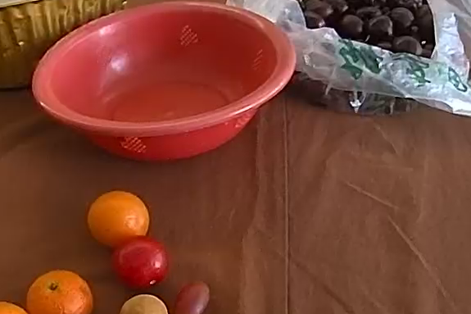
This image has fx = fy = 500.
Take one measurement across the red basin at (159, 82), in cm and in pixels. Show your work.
Real size ~ 17.9 cm
Opposite edges: (39, 102), (294, 60)
Size in the image = sqrt((294 - 39)**2 + (102 - 60)**2) = 258 px
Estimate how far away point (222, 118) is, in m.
0.30
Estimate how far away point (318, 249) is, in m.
0.30
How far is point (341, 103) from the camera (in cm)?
38.4
